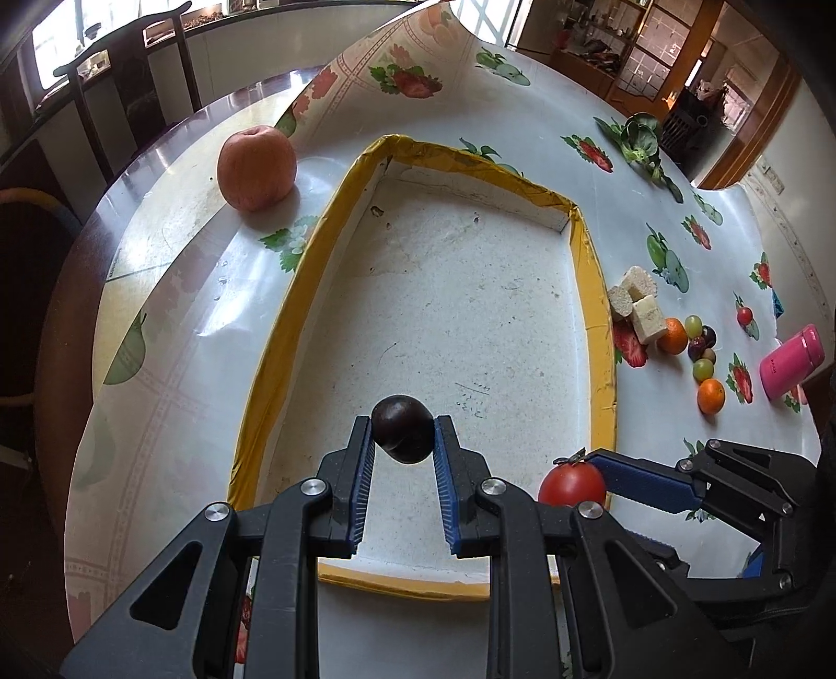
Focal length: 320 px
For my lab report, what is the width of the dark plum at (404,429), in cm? 2.3 cm
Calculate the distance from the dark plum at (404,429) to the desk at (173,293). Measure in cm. 18.2 cm
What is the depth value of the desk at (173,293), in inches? 7.0 in
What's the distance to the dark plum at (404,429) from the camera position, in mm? 110 mm
